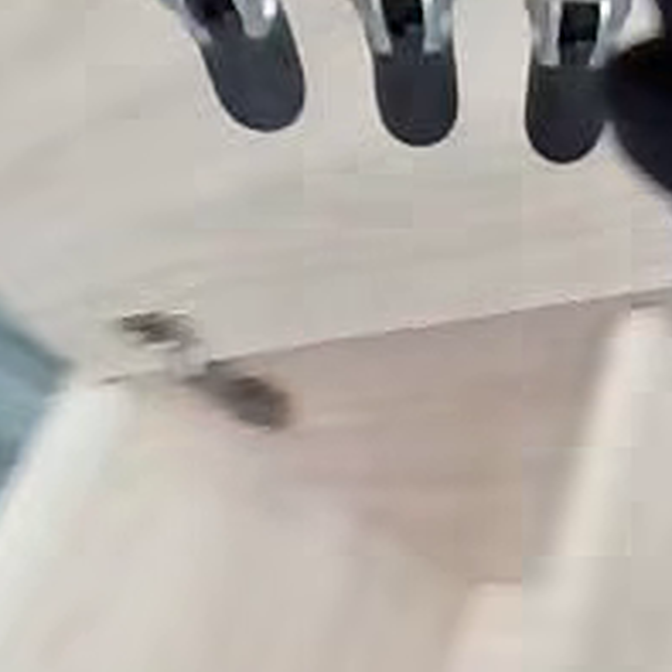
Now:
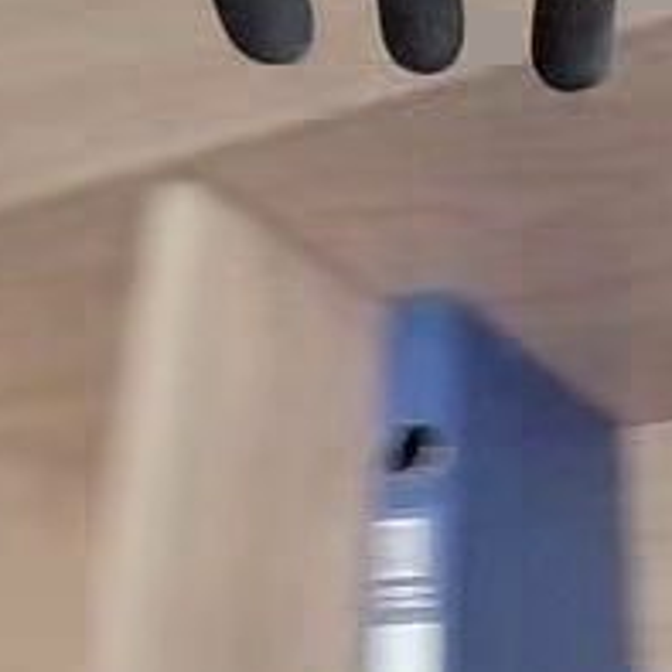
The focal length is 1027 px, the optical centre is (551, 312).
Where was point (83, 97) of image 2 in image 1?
[580, 234]
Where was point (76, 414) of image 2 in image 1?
[476, 511]
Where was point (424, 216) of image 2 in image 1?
out of view
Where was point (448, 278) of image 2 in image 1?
out of view
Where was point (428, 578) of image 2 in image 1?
out of view
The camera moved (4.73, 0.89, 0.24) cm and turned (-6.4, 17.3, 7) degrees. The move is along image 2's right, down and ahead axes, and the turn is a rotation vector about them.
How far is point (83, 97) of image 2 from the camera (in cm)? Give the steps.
In image 1: (580, 234)
Lens distortion: small
Without the rotation = (580, 234) rotated by (6.4, -17.3, -7) degrees = (243, 128)
Disparity in x = 243 - 83 = 160 px
Pixels from centre = 243 - 551 = -308 px
Depth = (focal length * move right - pixels from centre * move ahead) / disparity = (1027 * 4.73 - (-308) * 0.24) / 160 = (4857.71 - (-73.92)) / 160 = 4931.63 / 160 = 30.8 cm
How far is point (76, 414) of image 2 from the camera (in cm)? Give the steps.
In image 1: (476, 511)
Lens distortion: small
Without the rotation = (476, 511) rotated by (6.4, -17.3, -7) degrees = (171, 430)
Disparity in x = 171 - 76 = 95 px
Pixels from centre = 171 - 551 = -380 px
Depth = (focal length * move right - pixels from centre * move ahead) / disparity = (1027 * 4.73 - (-380) * 0.24) / 95 = (4857.71 - (-91.2)) / 95 = 4948.91 / 95 = 52.1 cm
